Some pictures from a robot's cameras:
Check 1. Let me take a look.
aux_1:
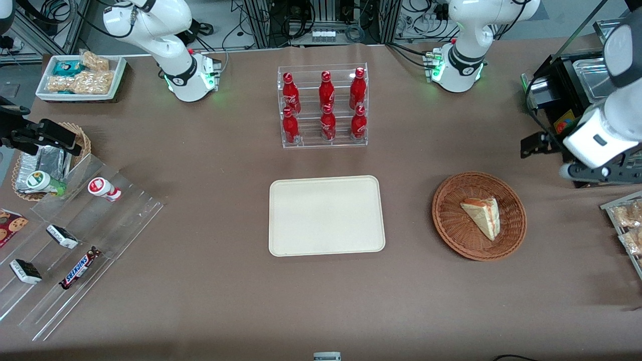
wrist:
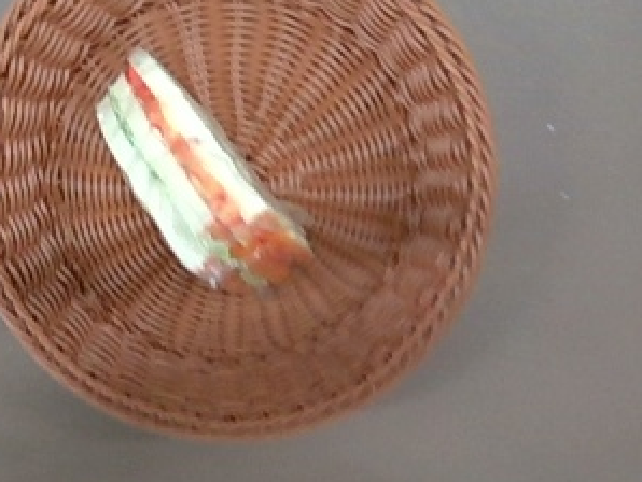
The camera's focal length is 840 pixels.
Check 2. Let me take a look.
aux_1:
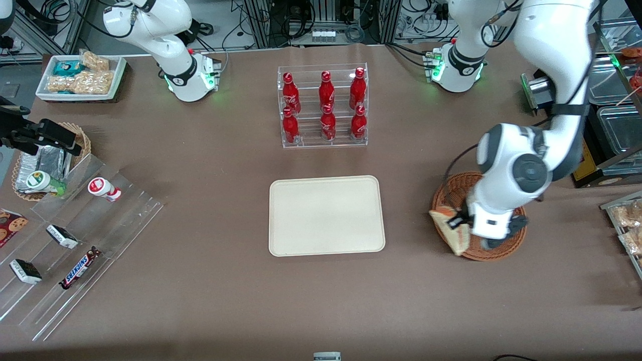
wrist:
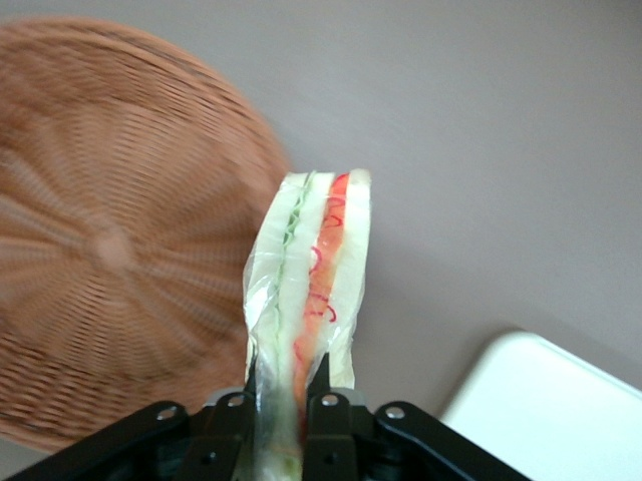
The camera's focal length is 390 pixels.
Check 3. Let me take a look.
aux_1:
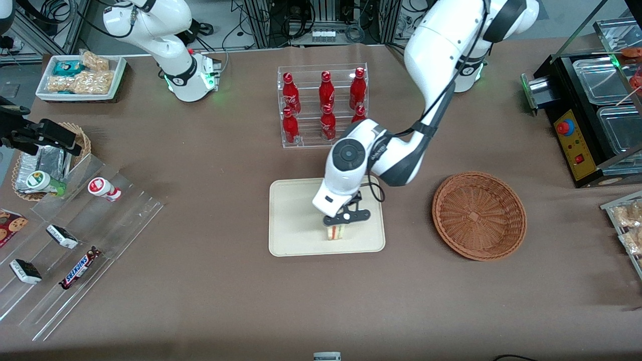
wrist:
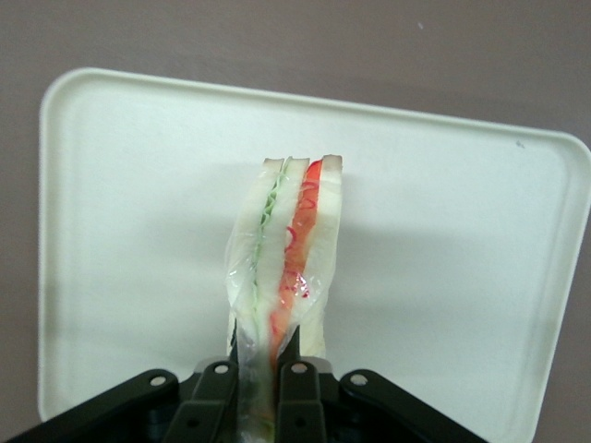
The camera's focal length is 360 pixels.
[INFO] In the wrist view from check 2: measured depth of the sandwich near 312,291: 6in
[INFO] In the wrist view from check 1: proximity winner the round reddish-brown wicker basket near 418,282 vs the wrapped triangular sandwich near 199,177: the wrapped triangular sandwich
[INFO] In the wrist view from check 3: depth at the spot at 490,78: 10in
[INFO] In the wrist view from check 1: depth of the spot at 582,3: 20in
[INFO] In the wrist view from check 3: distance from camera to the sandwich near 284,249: 6in
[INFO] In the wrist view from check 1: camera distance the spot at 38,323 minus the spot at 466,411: -4in
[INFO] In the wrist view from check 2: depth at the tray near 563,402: 13in
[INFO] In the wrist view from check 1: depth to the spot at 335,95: 20in
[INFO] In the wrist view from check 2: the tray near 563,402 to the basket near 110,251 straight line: 15in
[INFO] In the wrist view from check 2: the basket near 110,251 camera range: 12in
